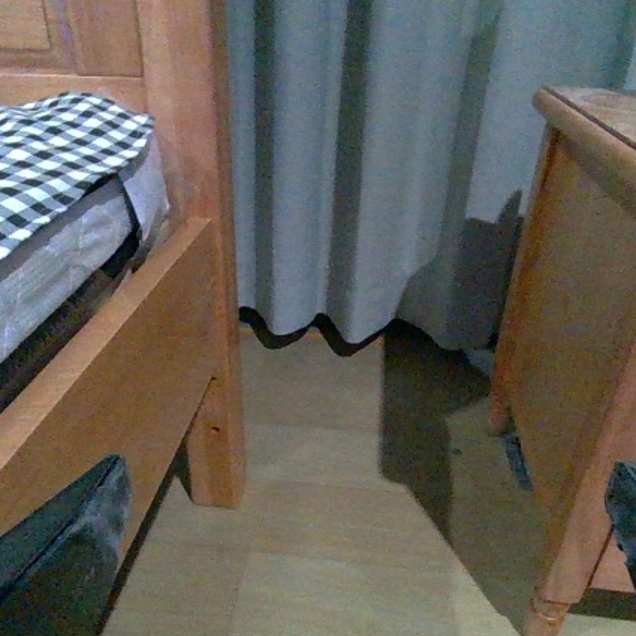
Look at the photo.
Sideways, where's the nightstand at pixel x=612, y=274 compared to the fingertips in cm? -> Right 22.6cm.
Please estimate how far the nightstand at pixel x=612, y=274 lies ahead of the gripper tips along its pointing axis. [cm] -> 35.5cm.
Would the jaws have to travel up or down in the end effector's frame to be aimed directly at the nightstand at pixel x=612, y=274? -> Down.
